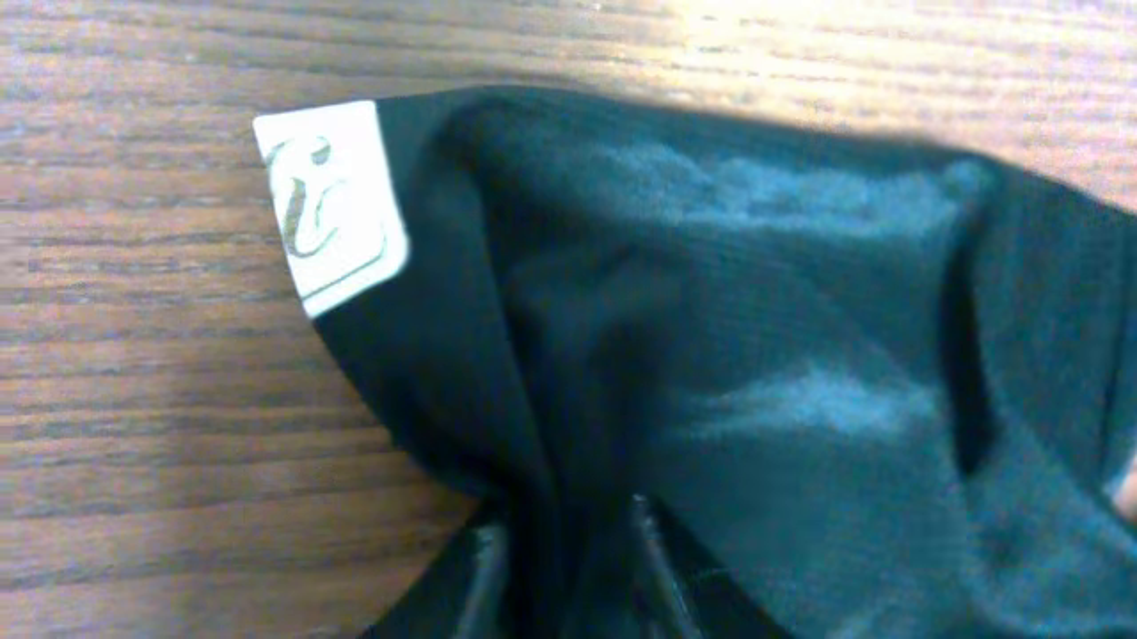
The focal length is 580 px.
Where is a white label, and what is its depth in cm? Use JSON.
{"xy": [334, 203], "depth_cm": 9.7}
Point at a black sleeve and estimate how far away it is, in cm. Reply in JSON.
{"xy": [747, 355], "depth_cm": 10.8}
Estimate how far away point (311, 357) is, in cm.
9.8
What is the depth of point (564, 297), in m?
0.10
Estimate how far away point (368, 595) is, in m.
0.10
